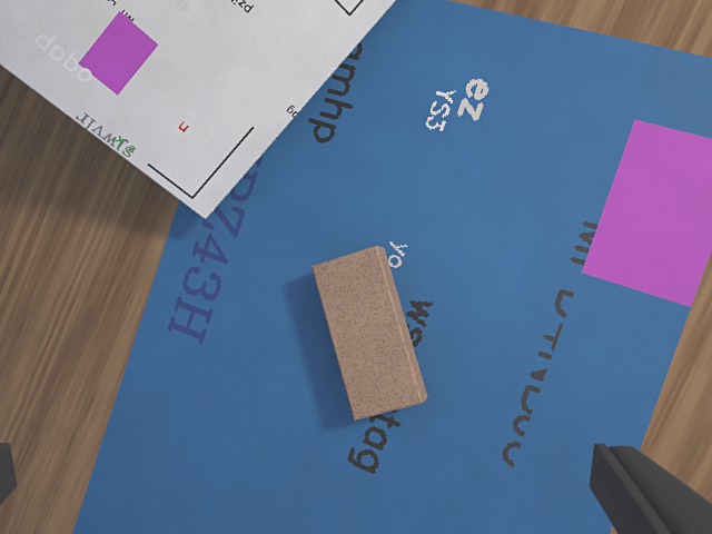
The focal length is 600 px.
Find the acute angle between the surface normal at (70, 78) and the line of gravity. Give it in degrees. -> 36 degrees
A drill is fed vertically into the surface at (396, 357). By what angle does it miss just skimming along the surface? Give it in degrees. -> 90 degrees
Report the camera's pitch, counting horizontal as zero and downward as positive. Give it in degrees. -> 76 degrees
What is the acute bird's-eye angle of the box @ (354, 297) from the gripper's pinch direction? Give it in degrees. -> 74 degrees
